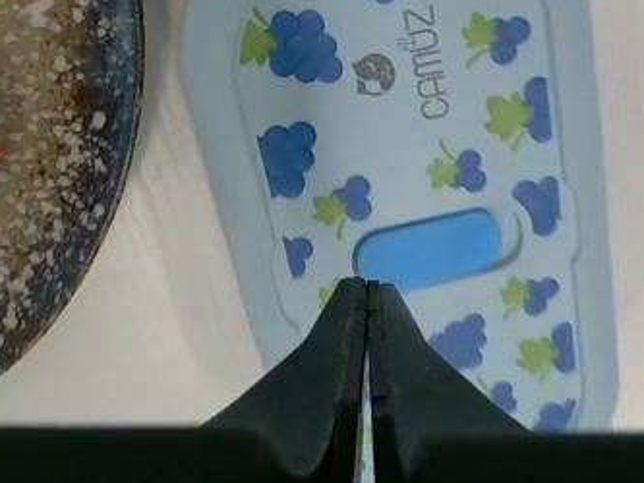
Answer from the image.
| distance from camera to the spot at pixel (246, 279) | 8 in |
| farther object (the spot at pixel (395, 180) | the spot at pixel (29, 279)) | the spot at pixel (29, 279) |
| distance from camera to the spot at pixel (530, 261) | 8 in |
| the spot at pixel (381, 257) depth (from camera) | 8 in |
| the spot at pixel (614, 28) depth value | 9 in |
